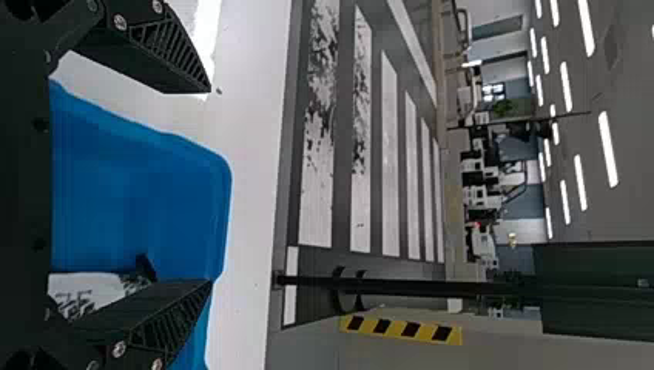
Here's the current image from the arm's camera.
Determine whether the white-labelled packet at (88, 290) or the spot at (392, 306) is closer to the camera.
white-labelled packet at (88, 290)

is the spot at (244, 321) nearer to camera compared to the spot at (360, 50)
Yes

If you stretched a string from the spot at (68, 215) straight to the spot at (384, 258), how long would it be in feet? Number only.
10.3

what depth is the spot at (298, 25) at
(Unit: feet) Number only.
7.1

Work out how far the spot at (298, 25) is from the spot at (244, 321). (Unit: feet) Number only.
6.9

Which has the larger depth value, the spot at (68, 215) or the spot at (384, 258)?
spot at (384, 258)

Camera distance of the spot at (312, 309) in feet? Number only.
6.6

